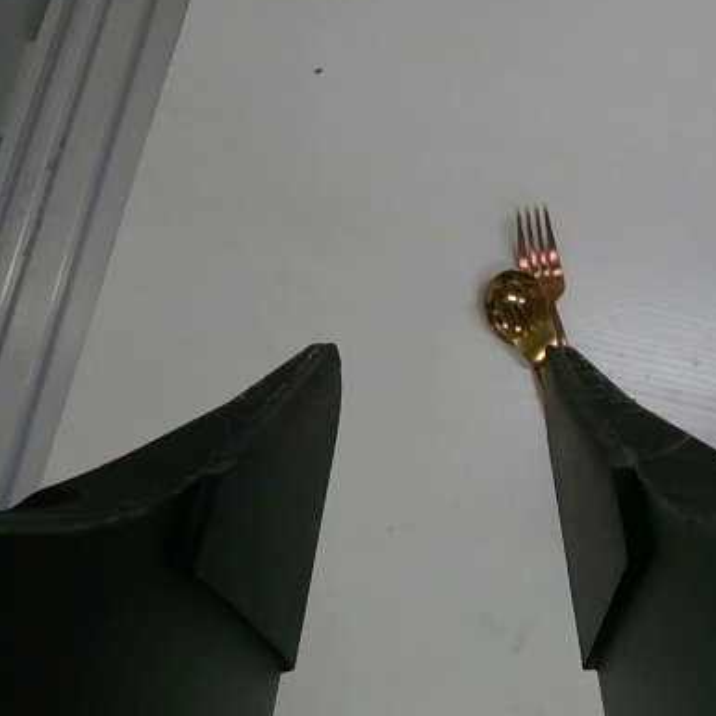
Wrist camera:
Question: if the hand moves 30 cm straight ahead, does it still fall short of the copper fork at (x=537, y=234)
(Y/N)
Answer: N

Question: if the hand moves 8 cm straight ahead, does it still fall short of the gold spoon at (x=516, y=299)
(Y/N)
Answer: Y

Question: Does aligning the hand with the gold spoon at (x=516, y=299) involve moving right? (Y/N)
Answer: Y

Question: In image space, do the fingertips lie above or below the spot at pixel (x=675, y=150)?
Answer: below

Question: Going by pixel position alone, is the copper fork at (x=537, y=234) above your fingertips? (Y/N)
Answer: Y

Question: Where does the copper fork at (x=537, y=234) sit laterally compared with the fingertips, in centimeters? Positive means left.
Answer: -5.2

